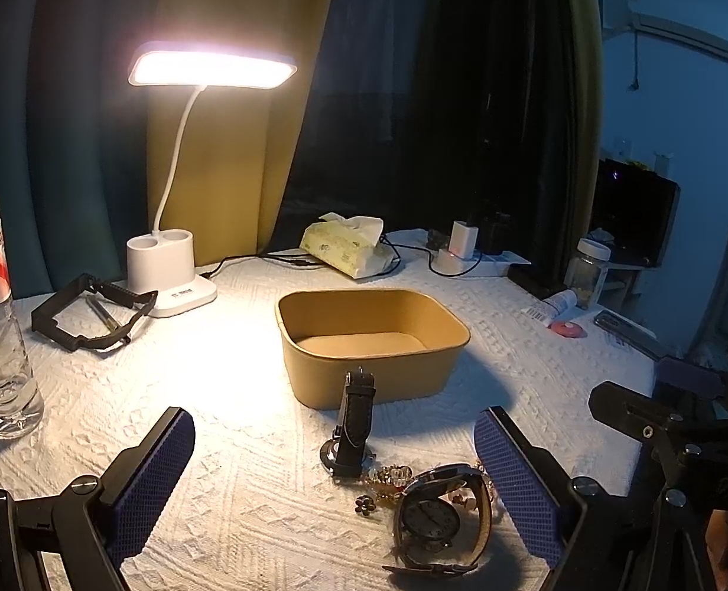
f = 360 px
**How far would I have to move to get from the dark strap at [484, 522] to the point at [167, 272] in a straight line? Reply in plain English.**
Approximately 40.8 centimetres.

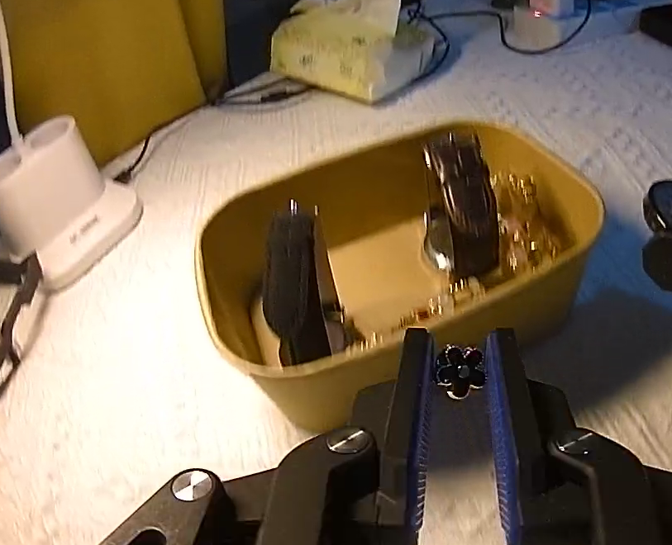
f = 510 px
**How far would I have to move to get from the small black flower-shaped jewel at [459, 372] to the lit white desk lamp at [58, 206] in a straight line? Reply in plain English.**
Approximately 31.6 centimetres.

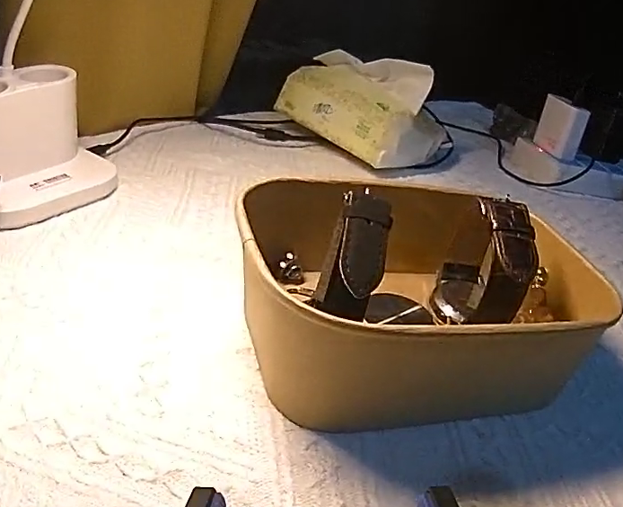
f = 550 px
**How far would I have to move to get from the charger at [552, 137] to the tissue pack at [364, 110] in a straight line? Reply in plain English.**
Approximately 21.9 centimetres.

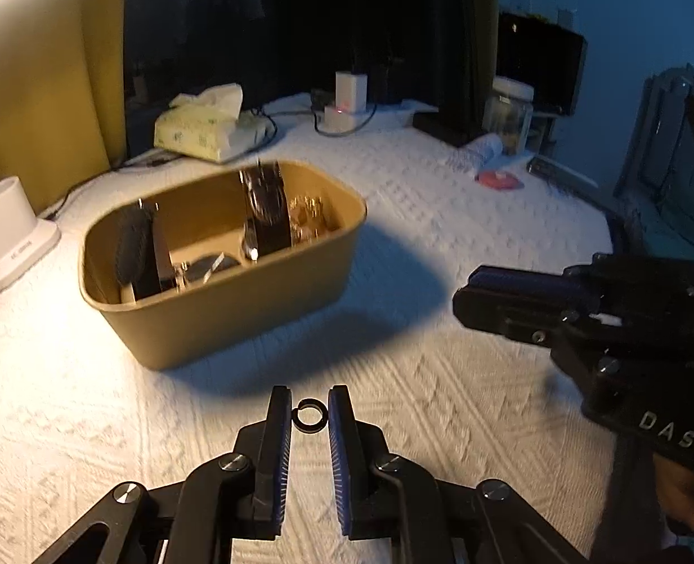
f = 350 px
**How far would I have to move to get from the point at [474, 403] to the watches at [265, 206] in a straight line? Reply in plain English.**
Approximately 15.5 centimetres.

